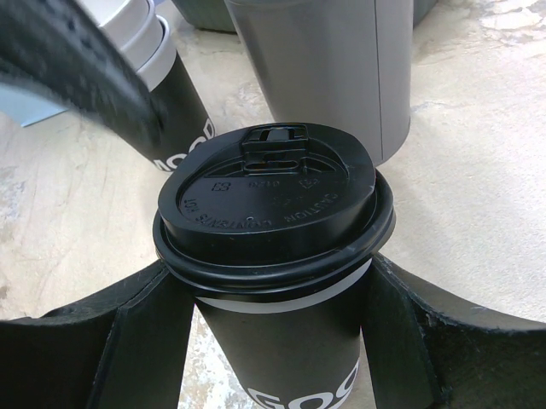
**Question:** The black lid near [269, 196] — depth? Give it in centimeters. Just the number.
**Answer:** 10.8

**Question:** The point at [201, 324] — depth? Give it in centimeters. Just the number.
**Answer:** 23.0

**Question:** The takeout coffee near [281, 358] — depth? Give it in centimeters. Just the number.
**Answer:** 11.8

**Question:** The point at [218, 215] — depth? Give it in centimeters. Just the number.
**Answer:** 10.2

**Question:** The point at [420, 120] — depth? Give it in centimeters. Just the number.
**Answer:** 26.4

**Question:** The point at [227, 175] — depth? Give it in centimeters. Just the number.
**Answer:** 13.4

